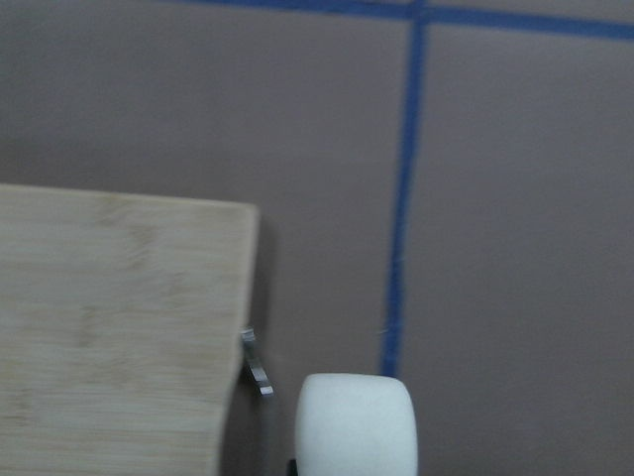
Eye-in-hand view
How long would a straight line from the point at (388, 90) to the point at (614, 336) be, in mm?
179 millimeters
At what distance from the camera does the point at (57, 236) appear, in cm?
21.9 centimeters
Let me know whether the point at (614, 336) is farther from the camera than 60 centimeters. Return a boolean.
false
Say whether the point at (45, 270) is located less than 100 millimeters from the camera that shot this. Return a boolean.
false
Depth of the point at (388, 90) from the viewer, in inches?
9.7 inches
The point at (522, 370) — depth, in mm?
242 millimeters
